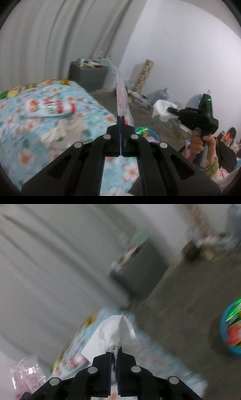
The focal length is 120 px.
As far as I can tell, the spot at 142,291 is 1.30 m from the camera.
In the depth comparison of the spot at 131,252 and the spot at 135,380, the closer one is the spot at 135,380.
Of the spot at 38,297 and the spot at 114,282, the shallower in depth is the spot at 38,297.
A straight line from the spot at 131,252 to the spot at 135,380 would be 1.34 m long.
The estimated distance from the spot at 170,233 to the spot at 144,223 is 0.32 m.
The spot at 170,233 lies at roughly 1.21 m from the camera.
The camera is separated from the spot at 144,223 by 1.20 m.
